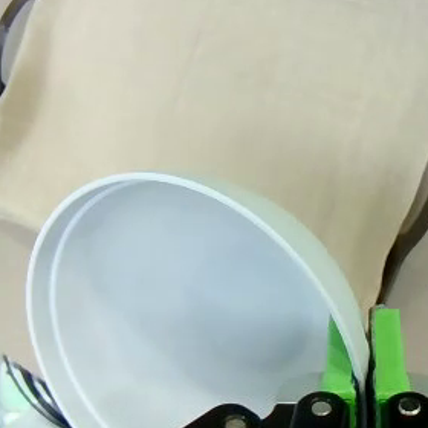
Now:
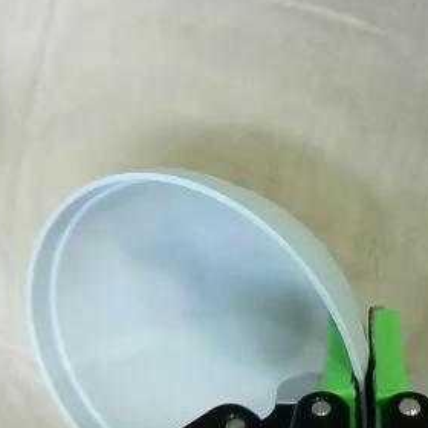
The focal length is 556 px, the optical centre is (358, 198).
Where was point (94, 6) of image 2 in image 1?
out of view
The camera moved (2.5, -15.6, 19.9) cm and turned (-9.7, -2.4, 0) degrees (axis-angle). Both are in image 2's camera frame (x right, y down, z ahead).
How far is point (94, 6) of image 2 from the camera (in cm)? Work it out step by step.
Same point in image 1: out of view, so can't triangulate
Depth: about 19.1 cm
